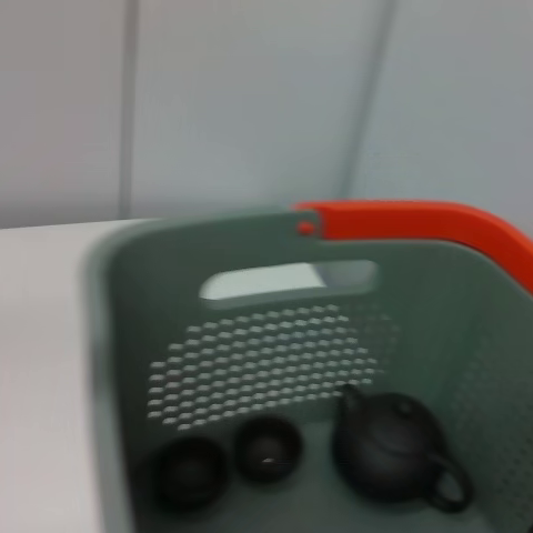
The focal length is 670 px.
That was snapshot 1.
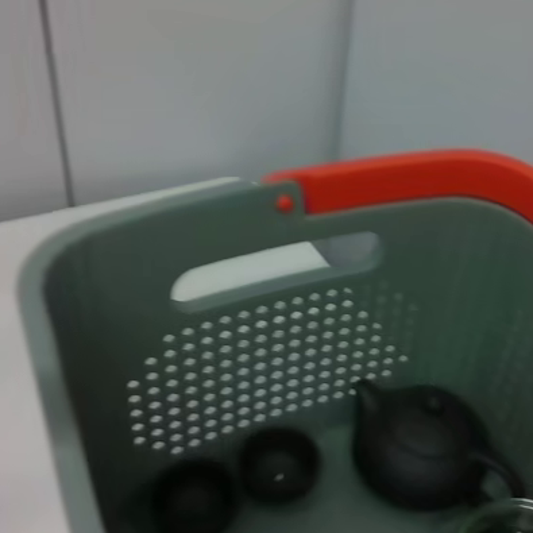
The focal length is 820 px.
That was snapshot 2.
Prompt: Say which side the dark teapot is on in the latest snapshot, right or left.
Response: right

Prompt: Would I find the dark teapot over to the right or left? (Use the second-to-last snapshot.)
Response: right

